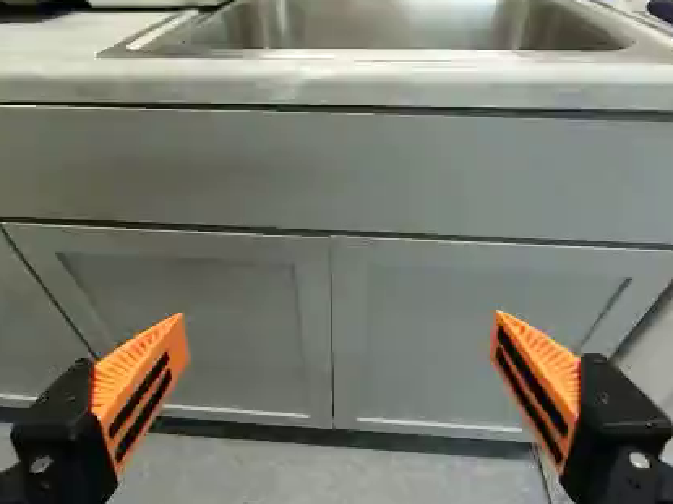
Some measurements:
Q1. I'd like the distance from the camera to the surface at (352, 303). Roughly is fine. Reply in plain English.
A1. In this image, the depth of the surface at (352, 303) is roughly 59 cm.

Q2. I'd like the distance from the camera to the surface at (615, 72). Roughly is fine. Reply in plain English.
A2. In this image, the depth of the surface at (615, 72) is roughly 35 cm.

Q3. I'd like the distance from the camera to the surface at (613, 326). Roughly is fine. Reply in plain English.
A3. In this image, the depth of the surface at (613, 326) is roughly 58 cm.

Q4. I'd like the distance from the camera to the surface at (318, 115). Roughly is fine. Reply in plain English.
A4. In this image, the depth of the surface at (318, 115) is roughly 39 cm.

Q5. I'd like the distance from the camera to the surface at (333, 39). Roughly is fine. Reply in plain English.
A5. In this image, the depth of the surface at (333, 39) is roughly 75 cm.

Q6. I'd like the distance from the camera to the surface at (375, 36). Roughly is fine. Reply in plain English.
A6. In this image, the depth of the surface at (375, 36) is roughly 74 cm.

